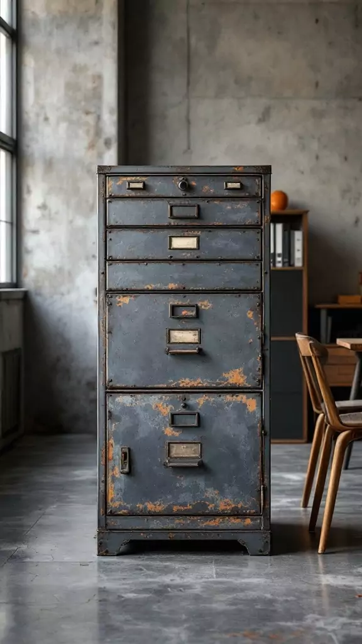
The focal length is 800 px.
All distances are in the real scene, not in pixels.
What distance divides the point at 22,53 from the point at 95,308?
202cm

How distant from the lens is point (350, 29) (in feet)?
20.8

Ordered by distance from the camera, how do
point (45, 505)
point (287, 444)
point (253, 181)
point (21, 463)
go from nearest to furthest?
point (253, 181) < point (45, 505) < point (21, 463) < point (287, 444)

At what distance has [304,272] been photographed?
232 inches

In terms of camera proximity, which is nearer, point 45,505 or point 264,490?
point 264,490

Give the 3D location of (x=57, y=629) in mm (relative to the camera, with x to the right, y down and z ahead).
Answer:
(-370, 919, 2385)

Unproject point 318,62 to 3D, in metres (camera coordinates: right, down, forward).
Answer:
(1.10, -2.06, 6.34)

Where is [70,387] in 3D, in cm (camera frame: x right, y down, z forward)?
(-85, 50, 609)

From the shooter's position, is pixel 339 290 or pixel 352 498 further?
pixel 339 290

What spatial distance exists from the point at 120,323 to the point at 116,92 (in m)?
3.35

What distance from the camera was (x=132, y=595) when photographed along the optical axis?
2.66m

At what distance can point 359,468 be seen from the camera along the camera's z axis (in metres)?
4.97

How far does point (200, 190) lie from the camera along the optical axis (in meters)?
3.08

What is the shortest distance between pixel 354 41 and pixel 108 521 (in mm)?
4718

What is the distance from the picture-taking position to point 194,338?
3111 millimetres

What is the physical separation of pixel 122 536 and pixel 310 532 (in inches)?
34.0

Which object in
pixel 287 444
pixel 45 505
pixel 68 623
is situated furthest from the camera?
pixel 287 444

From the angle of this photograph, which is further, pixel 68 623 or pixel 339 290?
pixel 339 290

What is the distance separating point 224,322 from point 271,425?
2.94 meters

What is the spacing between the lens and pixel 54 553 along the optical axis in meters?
3.14

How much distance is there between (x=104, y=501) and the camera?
3096 mm

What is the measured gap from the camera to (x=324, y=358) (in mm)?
3178

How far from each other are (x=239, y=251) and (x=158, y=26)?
394cm
